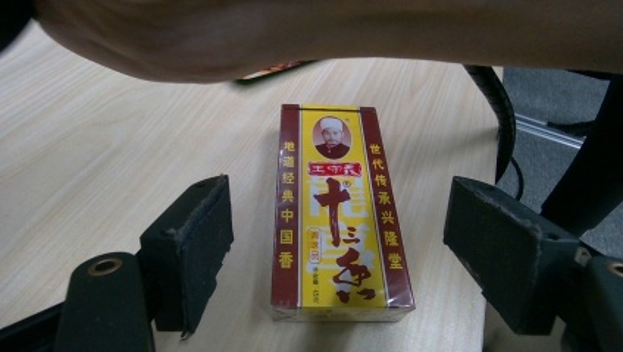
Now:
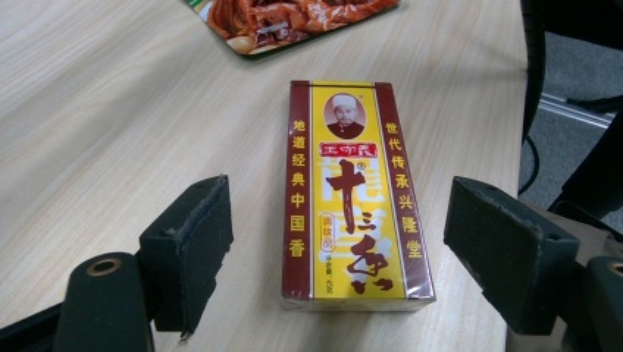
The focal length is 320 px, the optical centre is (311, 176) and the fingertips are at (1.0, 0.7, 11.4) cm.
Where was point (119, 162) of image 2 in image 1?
[117, 178]
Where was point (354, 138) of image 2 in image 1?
[340, 158]
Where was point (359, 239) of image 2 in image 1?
[344, 252]
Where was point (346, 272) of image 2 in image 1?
[331, 282]
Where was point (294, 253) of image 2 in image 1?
[283, 264]
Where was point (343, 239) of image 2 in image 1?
[329, 251]
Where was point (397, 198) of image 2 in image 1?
[380, 214]
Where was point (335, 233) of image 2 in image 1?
[322, 246]
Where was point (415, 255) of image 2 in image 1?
[395, 267]
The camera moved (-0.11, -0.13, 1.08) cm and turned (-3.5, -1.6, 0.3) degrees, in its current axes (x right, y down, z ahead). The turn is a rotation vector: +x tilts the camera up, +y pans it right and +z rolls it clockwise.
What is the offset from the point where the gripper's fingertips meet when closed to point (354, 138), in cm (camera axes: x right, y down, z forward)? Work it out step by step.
Match in image 1: (340, 158)
Lens distortion: small
Corrected for the turn = (340, 158) rotated by (3.5, 1.6, -0.3) degrees = (349, 138)
Disparity in x = 349 − 354 = -5 px, too small to triangulate
Estimated depth ≈ 15.8 cm
Right of the camera = (x − centre x) × depth / focal length = (354 − 311) × 15.8 / 320 = 2.1 cm
Down from the camera = (y − centre y) × depth / focal length = (138 − 176) × 15.8 / 320 = -1.9 cm
From the fingertips = (right, down, depth) − fingertips = (2.1, -1.9, 15.8) − (1.0, 0.7, 11.4) = (1.1, -2.6, 4.4) cm
Between the fingers? no
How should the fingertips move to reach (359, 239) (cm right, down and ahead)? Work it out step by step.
Match in image 1: (344, 252)
Lens distortion: small
Corrected for the turn = (344, 252) rotated by (3.5, 1.6, -0.3) degrees = (353, 232)
Disparity in y = 232 − 239 = -7 px, too small to triangulate
Estimated depth ≈ 12.9 cm
Right of the camera = (x − centre x) × depth / focal length = (359 − 311) × 12.9 / 320 = 1.9 cm
Down from the camera = (y − centre y) × depth / focal length = (239 − 176) × 12.9 / 320 = 2.5 cm
From the fingertips = (right, down, depth) − fingertips = (1.9, 2.5, 12.9) − (1.0, 0.7, 11.4) = (0.9, 1.8, 1.5) cm
Between the fingers? no
